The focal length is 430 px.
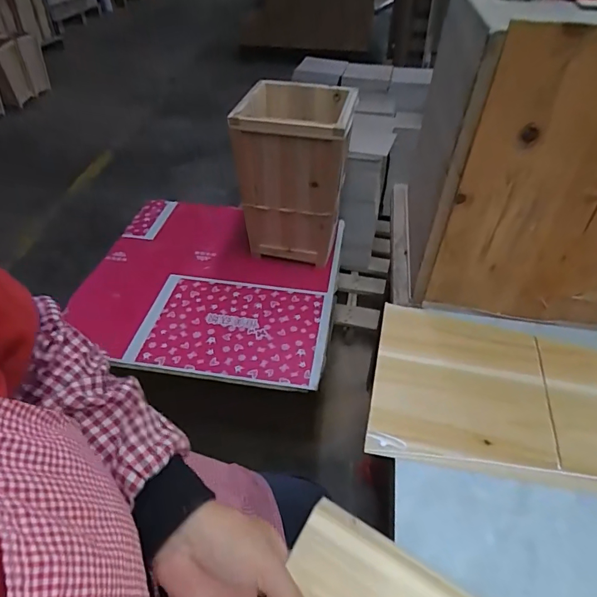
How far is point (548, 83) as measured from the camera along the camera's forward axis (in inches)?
16.72

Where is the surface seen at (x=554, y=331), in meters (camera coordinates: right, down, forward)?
(0.359, 0.046, 0.603)

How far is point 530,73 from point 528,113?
0.130 ft

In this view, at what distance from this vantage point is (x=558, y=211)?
20.13 inches

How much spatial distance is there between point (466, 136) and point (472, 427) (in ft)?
1.064

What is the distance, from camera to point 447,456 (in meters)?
0.462

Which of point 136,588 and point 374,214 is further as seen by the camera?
point 374,214

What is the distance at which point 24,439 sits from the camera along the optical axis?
0.208 metres

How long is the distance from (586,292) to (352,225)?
0.952 meters

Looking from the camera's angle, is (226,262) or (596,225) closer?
(596,225)

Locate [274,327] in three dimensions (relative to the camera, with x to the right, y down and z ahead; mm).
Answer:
(-56, 66, 985)

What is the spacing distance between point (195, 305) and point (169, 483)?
0.757 meters

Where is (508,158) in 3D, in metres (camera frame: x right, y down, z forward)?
(0.235, -0.156, 0.482)

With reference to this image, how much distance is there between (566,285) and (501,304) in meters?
0.085

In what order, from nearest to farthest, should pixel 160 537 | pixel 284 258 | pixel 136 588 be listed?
1. pixel 136 588
2. pixel 160 537
3. pixel 284 258

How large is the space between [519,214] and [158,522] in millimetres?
500

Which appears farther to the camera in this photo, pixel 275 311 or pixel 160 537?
pixel 275 311

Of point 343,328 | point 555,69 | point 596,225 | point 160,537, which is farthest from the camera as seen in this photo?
point 343,328

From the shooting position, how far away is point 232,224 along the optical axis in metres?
1.175

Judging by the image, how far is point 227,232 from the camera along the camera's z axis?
1.182 meters

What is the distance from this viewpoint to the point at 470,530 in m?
0.420

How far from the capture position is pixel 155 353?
3.015 feet

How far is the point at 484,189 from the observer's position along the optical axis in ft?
1.672
